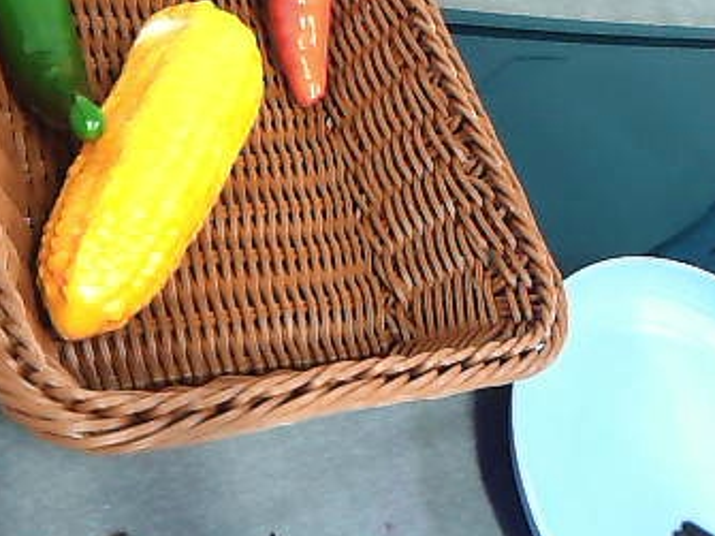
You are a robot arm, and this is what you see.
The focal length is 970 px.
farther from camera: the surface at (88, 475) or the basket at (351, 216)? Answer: The basket at (351, 216)
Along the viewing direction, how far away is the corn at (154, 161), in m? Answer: 0.308 m
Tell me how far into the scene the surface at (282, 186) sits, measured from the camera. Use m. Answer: 0.386 m
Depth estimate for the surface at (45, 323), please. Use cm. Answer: 30.3 cm
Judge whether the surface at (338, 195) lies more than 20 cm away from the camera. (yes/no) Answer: Yes
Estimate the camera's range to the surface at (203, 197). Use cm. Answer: 32.4 cm
